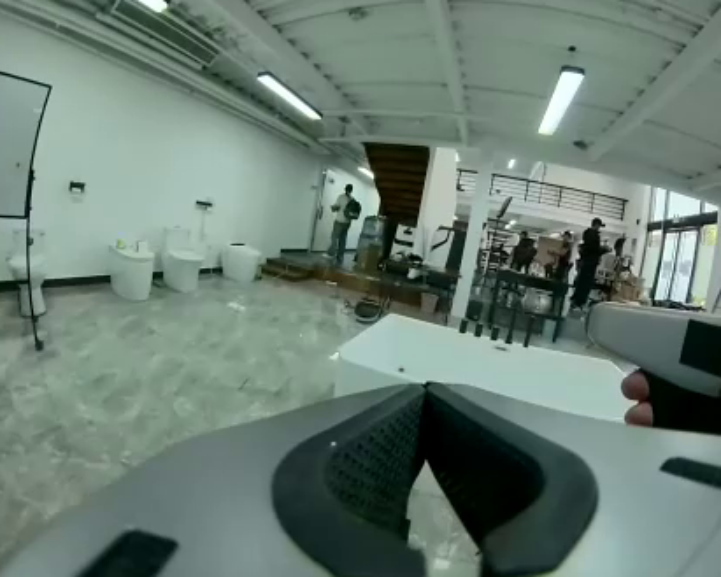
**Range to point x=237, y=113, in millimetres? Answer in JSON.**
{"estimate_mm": 3440}

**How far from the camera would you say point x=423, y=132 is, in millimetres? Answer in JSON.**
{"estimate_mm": 3752}

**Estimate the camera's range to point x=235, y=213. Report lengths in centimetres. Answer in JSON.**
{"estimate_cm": 415.4}

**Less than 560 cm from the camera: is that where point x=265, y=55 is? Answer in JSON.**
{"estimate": true}

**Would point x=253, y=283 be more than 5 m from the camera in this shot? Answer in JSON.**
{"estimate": false}

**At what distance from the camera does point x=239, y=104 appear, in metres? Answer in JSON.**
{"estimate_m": 3.050}

